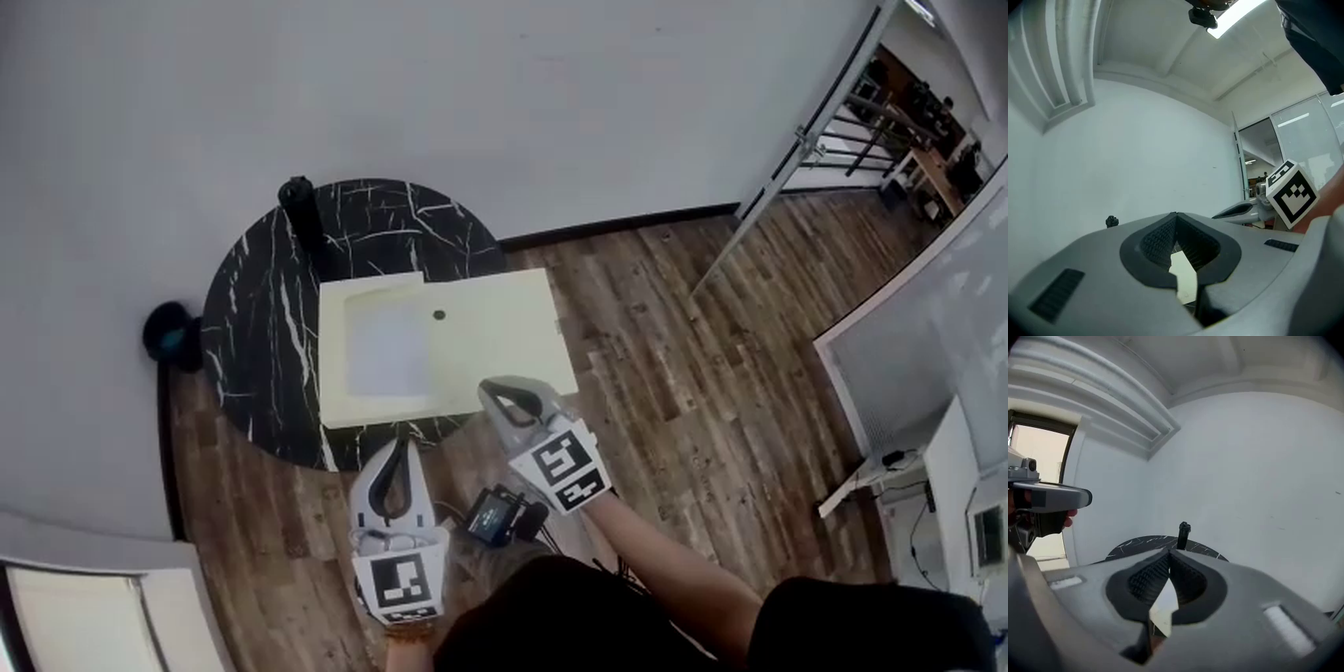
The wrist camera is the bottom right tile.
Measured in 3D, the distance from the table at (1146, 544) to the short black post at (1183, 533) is 0.292 m.
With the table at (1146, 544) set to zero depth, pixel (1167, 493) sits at 0.517 m.
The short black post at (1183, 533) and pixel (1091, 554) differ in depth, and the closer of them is the short black post at (1183, 533).
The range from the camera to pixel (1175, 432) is 1.195 m.
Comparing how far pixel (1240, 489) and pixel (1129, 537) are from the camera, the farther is pixel (1129, 537).
